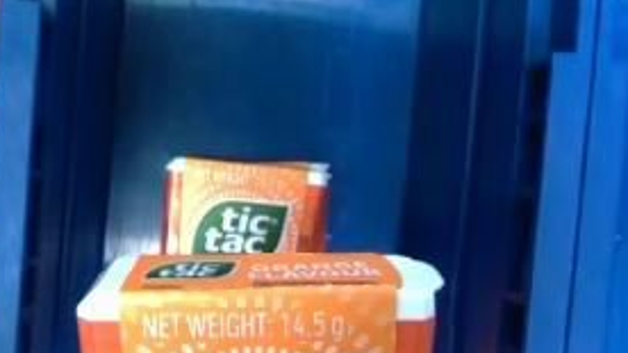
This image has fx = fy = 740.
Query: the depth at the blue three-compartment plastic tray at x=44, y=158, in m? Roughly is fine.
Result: 0.12 m
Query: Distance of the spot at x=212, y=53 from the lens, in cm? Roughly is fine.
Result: 20 cm
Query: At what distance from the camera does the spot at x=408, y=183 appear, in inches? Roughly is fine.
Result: 8 in
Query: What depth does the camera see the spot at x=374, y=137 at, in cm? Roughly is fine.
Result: 20 cm
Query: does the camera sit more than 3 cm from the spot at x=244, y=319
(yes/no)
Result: yes
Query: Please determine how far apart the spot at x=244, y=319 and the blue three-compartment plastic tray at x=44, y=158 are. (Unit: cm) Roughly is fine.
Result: 7 cm
